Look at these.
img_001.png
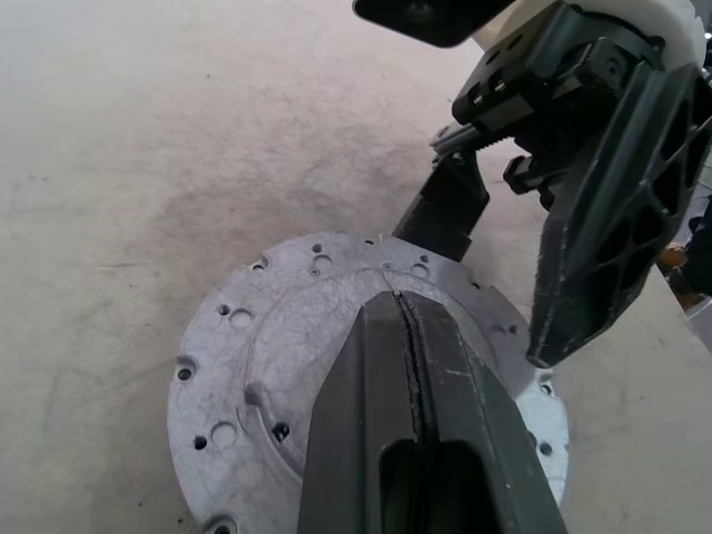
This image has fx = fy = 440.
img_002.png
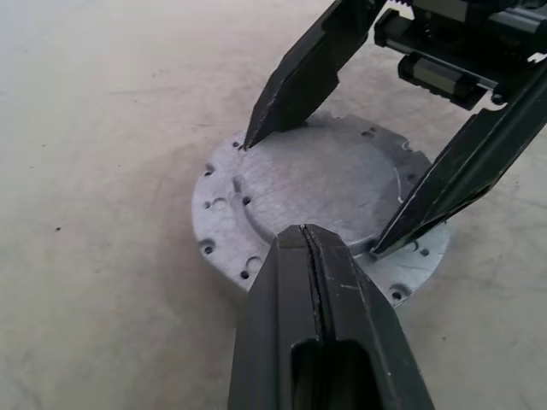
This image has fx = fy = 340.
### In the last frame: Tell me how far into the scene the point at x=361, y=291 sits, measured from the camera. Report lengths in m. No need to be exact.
about 0.06 m

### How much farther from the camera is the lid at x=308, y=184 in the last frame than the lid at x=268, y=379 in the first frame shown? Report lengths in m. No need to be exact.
0.04 m

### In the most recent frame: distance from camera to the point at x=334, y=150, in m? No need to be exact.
about 0.15 m

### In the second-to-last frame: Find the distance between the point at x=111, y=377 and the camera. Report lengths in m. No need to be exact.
about 0.12 m

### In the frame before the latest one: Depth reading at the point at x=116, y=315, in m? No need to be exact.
about 0.13 m

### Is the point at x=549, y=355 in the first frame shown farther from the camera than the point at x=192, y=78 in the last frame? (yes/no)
no

